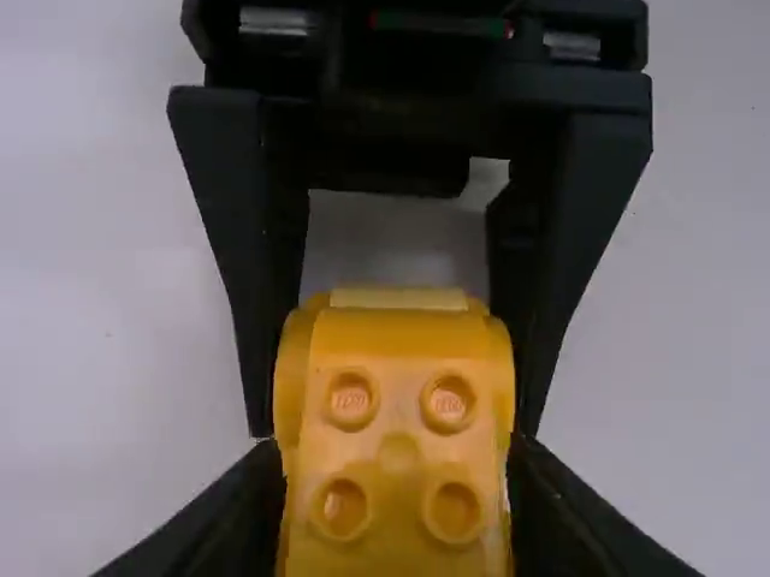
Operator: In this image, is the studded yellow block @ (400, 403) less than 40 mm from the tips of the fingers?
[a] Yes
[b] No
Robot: a
